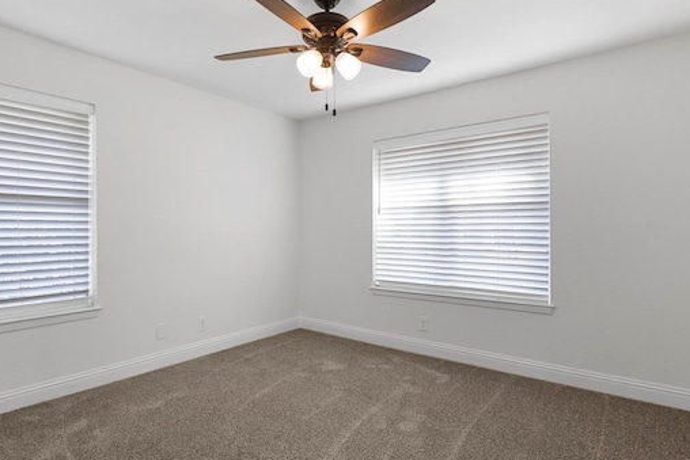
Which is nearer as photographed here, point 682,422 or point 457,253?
point 682,422

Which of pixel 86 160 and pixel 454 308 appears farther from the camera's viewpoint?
pixel 454 308

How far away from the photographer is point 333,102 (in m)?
4.32

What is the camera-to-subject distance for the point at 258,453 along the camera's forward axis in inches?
90.9

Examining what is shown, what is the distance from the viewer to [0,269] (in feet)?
9.01

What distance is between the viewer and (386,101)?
435 cm

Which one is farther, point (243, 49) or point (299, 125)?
point (299, 125)

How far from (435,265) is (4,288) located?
11.6ft

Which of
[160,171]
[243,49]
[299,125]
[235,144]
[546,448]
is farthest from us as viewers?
[299,125]

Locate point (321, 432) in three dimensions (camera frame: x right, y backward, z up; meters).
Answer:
(-0.15, -2.56, -1.24)

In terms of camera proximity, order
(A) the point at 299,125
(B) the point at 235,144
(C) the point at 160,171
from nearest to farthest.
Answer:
(C) the point at 160,171 → (B) the point at 235,144 → (A) the point at 299,125

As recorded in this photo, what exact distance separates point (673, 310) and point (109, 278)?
4203 millimetres

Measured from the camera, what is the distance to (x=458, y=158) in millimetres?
3992

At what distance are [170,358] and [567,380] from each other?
3.37 metres

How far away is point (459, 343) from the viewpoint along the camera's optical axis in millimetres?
3937

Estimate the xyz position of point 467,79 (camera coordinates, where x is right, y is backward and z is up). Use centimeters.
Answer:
(108, -375, 134)

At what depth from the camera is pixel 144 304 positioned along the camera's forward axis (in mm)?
3572

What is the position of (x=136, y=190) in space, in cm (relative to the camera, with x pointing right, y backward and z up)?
(-180, -350, 34)

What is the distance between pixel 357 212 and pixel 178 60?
2.33 meters

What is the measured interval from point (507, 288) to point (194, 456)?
2.78 m

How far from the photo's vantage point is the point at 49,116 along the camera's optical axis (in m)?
3.01

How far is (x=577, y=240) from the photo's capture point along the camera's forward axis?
3.34 m

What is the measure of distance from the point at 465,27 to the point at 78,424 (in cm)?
361
